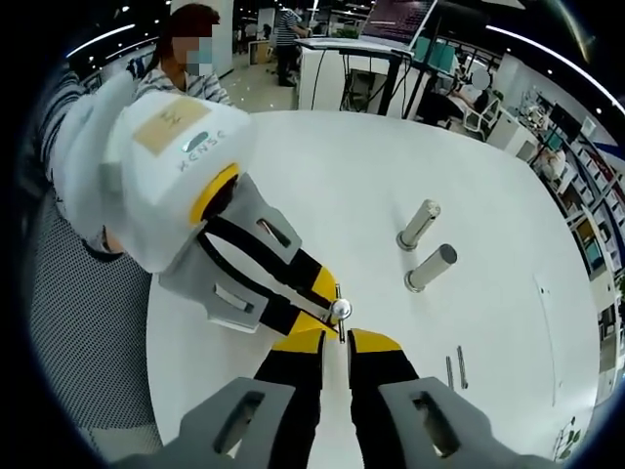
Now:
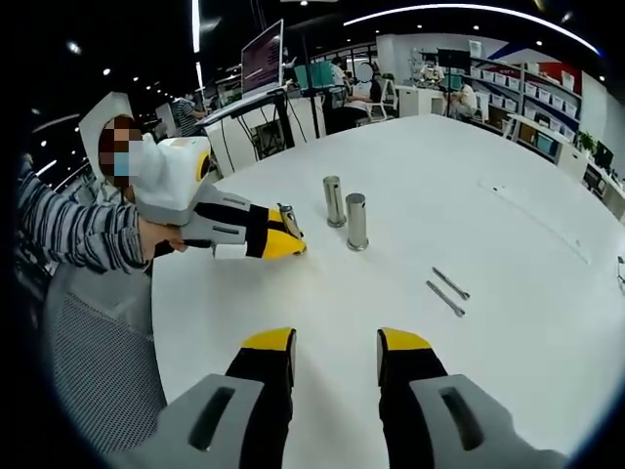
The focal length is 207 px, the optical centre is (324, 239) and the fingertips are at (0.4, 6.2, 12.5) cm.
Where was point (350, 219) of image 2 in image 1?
[426, 261]
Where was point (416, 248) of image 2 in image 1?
[457, 317]
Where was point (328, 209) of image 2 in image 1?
[408, 227]
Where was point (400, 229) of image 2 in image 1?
[456, 287]
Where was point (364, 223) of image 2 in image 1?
[436, 275]
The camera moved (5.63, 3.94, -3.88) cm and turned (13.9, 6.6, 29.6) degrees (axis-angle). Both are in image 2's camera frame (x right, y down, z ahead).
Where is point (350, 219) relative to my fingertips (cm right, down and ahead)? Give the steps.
In image 1: (426, 261)
Lens distortion: too large to triangulate
Depth: about 21.1 cm
Right of the camera = (x - centre x) * depth / focal length = (350 - 324) * 21.1 / 207 = 2.7 cm
Down from the camera = (y - centre y) * depth / focal length = (219 - 239) * 21.1 / 207 = -2.0 cm
Offset = (right, down, depth) - fingertips = (2.7, -2.0, 21.1) - (0.4, 6.2, 12.5) = (2.3, -8.2, 8.6) cm
Is that point where the fingertips would close? no
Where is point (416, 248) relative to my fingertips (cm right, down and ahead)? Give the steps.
In image 1: (457, 317)
Lens distortion: too large to triangulate
Depth: about 22.2 cm
Right of the camera: about 10.5 cm
Down from the camera: about 1.0 cm
Offset = (right, down, depth) - fingertips = (10.5, 1.0, 22.2) - (0.4, 6.2, 12.5) = (10.1, -5.2, 9.7) cm
Is that point where the fingertips would close? no
